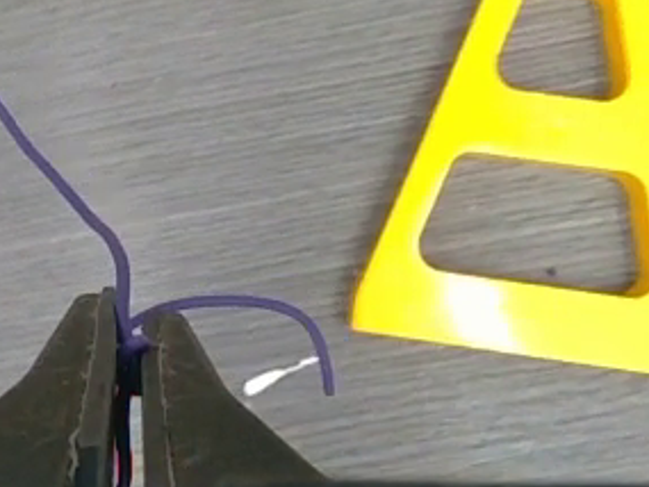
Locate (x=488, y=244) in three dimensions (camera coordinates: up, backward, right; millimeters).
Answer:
(0, -299, 46)

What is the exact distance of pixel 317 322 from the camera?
0.295 meters

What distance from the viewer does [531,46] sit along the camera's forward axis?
0.301m

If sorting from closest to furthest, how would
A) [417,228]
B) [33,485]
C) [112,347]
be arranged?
[33,485], [112,347], [417,228]

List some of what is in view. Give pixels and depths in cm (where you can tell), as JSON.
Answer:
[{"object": "purple cable", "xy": [19, 135]}, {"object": "yellow triangle", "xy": [534, 324], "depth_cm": 28.5}]

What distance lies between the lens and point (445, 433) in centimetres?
29.8

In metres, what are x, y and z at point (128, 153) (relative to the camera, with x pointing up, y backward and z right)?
(0.027, -0.291, -0.059)

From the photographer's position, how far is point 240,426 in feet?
0.321

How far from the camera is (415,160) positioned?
0.283m

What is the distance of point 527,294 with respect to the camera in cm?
28.4

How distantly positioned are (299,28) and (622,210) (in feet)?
0.352

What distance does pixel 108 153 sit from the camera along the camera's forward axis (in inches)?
11.44

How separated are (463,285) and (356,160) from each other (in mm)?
48

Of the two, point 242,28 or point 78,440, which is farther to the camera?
point 242,28

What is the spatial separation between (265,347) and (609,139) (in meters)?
0.112

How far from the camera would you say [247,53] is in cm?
29.5

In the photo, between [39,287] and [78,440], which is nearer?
[78,440]

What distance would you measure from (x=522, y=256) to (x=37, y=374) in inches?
8.26
